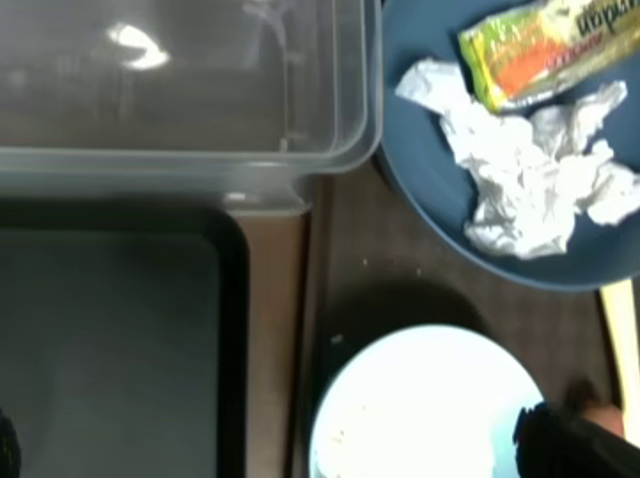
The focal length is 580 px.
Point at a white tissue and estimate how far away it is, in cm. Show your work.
Position in the image: (545, 183)
Endpoints: (467, 169), (626, 90)
Span in the image = sqrt((626 - 467)**2 + (169 - 90)**2) = 178 px
Physical span ~ 9.4 cm
Distance = focal length * physical span / span in the image = 580 * 9.4 / 178 = 30.6 cm
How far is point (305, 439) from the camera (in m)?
0.298
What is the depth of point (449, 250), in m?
0.326
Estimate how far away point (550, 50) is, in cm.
31.7
